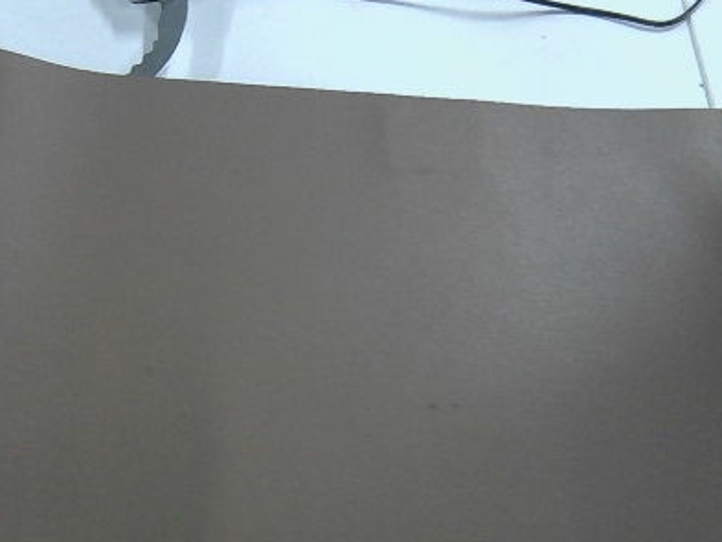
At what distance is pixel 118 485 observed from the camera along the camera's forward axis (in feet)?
0.810

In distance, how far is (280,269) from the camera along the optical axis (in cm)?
28.8

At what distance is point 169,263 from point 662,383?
0.170 m

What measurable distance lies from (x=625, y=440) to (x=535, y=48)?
286 mm

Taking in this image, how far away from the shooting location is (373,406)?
0.270m

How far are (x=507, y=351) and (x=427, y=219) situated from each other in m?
0.055

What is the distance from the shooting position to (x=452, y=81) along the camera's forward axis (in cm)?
47.7

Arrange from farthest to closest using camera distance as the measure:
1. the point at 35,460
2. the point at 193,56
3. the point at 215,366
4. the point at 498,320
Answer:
the point at 193,56, the point at 498,320, the point at 215,366, the point at 35,460

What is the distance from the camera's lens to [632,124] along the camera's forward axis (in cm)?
33.9

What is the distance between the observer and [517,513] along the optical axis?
26.1 cm

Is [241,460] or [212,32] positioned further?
[212,32]

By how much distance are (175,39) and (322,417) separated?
26.1 cm

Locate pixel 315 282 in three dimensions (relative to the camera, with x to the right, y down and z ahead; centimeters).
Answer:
(-1.6, 0.4, 28.8)

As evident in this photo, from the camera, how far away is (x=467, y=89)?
47.5 cm

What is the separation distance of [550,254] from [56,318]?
0.170 m

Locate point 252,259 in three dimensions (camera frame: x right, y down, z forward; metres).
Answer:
(-0.037, -0.004, 0.288)

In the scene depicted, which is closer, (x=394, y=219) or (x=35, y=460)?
(x=35, y=460)

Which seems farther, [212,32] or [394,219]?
[212,32]

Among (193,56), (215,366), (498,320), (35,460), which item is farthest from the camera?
(193,56)

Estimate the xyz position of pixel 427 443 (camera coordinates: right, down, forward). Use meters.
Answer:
(0.021, 0.054, 0.267)

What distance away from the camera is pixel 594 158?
1.080ft

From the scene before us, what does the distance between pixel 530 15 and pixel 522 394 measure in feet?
0.986

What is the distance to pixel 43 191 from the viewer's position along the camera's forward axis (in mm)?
288
